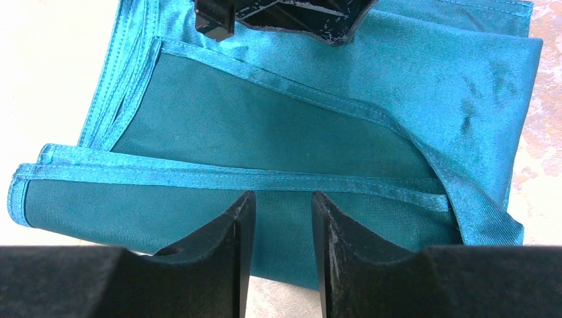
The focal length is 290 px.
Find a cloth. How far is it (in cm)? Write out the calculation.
Pixel: (381, 125)
Edge pixels: (79, 144), (516, 144)
Size in pixels = 516 − 79 = 437 px
True size ≈ 25.6 cm
Depth = focal length × true size ÷ size in pixels = 290 × 25.6 ÷ 437 = 17.0 cm
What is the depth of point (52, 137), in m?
0.186
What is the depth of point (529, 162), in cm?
15.9
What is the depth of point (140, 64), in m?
0.181
